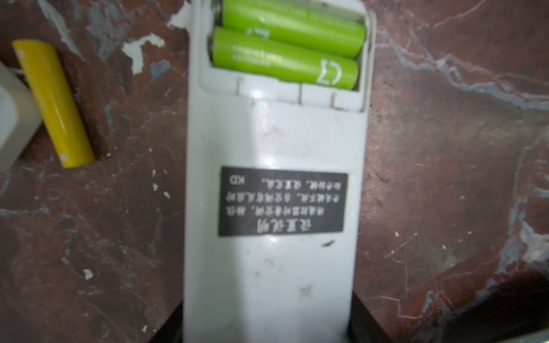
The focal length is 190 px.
### To stop the yellow battery at [55, 103] from being pushed sideways into the white remote control at [273, 142], which side of the yellow battery at [55, 103] should a stopper go on, left or right, as the camera sees it?
right

### Which way does the yellow battery at [55, 103] travel if it's shoved outward, away from the photo's middle, right or left?
left

